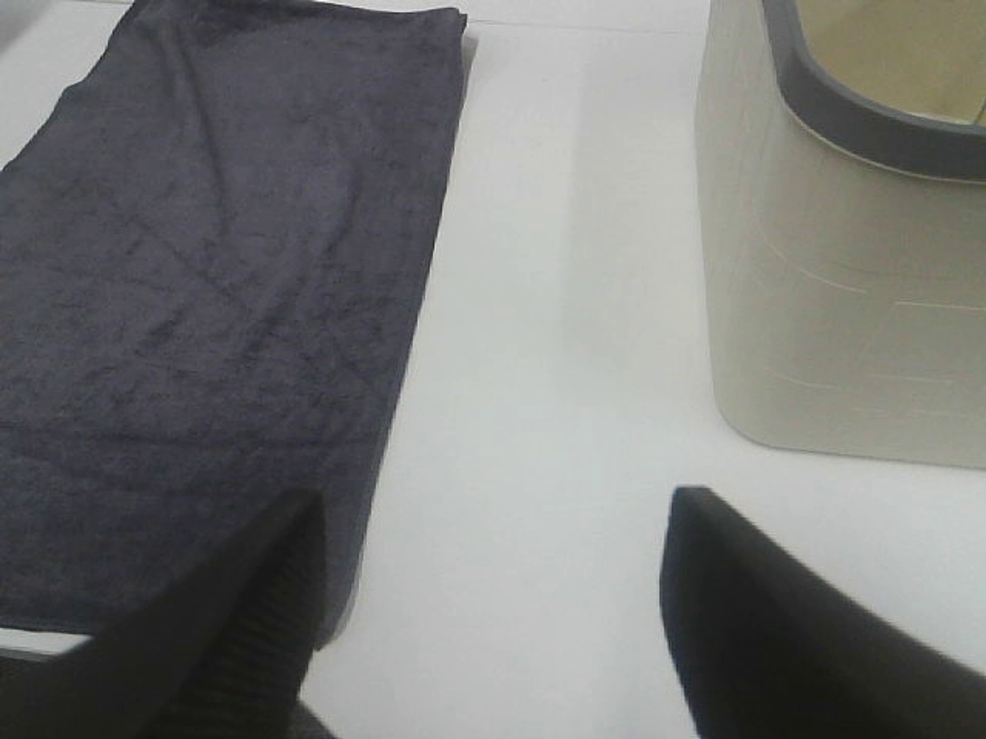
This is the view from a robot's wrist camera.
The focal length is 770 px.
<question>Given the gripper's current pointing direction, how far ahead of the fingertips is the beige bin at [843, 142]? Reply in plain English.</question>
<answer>Ignoring sideways offset, the beige bin is ahead of the fingertips along the gripper's pointing direction by 0.155m.</answer>
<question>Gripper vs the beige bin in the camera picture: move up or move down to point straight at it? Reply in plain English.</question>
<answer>The gripper, to aim squarely at the beige bin, must move in the image up.</answer>
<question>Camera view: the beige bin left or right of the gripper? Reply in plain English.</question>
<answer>To bring the tool in line with the beige bin, nudge it right.</answer>
